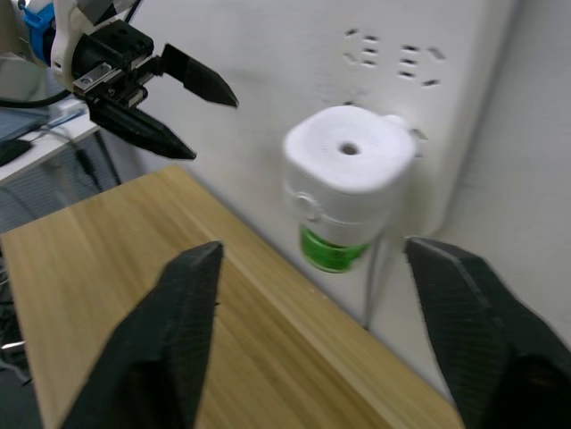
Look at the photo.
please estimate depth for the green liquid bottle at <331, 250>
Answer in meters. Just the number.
0.197

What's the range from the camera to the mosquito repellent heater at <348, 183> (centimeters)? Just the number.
15.2

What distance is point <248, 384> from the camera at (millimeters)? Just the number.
321

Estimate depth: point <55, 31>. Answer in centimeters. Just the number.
22.1

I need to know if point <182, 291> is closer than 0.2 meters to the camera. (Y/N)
Y.

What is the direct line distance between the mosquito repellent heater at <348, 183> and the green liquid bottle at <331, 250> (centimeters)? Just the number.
5.6

